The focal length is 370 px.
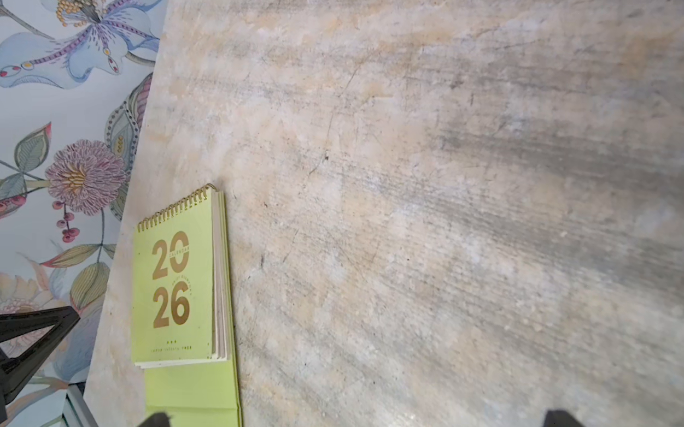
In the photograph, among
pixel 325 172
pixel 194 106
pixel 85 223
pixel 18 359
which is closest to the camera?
pixel 325 172

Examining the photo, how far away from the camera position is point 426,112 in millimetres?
218

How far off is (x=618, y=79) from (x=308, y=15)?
215 mm

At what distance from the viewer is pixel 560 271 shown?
0.540ft

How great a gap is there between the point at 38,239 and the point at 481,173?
1.723 ft

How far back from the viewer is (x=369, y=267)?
0.751 ft

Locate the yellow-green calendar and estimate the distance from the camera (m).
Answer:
[174, 292], 0.340 m

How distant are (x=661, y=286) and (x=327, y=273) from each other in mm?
175

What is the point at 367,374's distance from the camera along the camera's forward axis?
0.221 meters

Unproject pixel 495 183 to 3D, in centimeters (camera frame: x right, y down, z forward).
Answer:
(8.0, -1.4, 18.8)

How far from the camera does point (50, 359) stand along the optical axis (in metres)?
0.502

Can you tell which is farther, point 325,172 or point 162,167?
point 162,167

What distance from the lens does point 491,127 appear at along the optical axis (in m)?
0.193

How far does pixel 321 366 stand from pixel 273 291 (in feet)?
0.221

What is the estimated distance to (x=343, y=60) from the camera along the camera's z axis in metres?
0.263

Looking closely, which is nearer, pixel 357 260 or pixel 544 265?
pixel 544 265

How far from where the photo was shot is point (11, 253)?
0.448 m

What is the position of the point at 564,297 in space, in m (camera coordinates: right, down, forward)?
(0.101, 0.036, 0.162)
